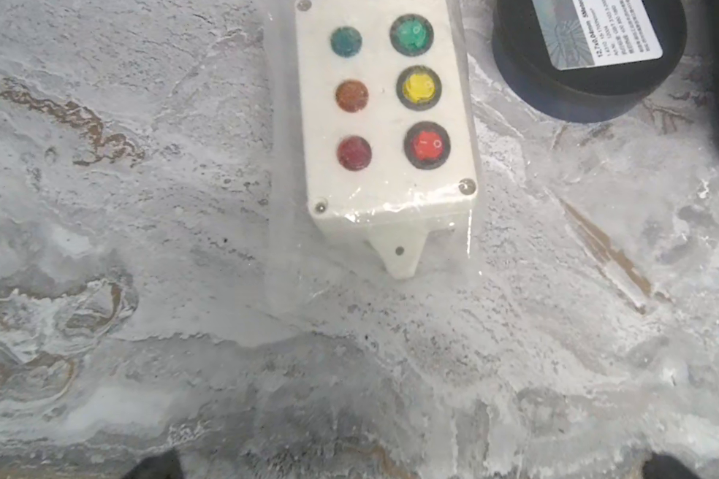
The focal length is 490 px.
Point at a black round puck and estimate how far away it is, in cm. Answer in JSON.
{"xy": [590, 12], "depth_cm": 21.3}
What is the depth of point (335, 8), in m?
0.183
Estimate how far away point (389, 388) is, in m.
0.176
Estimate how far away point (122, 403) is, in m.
0.171
